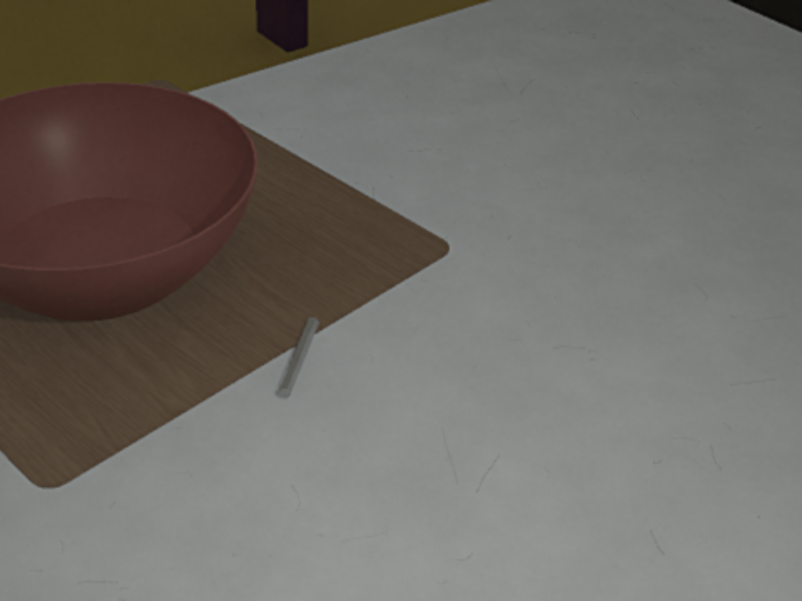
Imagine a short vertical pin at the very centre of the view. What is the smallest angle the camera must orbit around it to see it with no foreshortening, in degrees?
38 deg
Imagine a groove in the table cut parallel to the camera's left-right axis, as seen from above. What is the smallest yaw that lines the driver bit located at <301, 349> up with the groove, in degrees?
79 deg
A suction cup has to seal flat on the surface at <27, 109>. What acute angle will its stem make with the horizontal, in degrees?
16 deg
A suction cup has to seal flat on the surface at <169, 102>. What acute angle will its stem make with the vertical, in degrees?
77 deg
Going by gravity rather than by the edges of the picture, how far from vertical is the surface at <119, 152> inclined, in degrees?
36 deg
